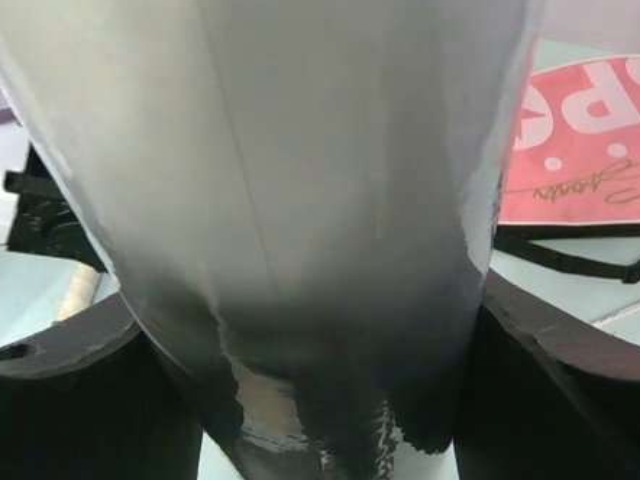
left/right shift for the tube (inches; positive means left): 0.2
